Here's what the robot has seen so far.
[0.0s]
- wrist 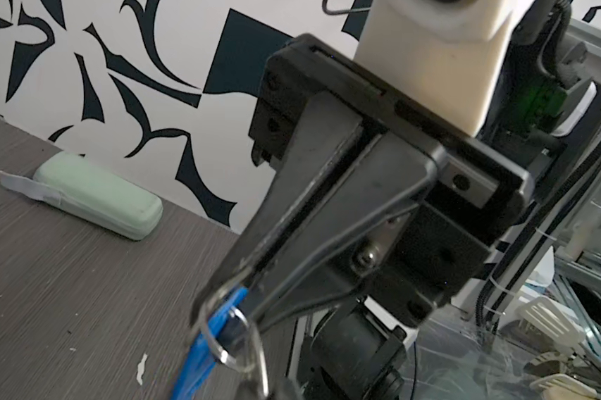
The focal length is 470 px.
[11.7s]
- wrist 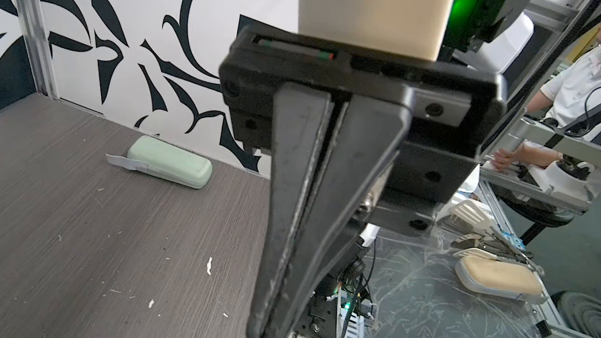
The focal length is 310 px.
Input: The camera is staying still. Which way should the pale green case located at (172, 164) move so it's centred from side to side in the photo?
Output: Right
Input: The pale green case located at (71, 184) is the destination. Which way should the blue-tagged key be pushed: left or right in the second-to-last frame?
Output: Left
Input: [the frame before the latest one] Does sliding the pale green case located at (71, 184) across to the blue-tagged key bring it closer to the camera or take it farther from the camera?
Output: Closer
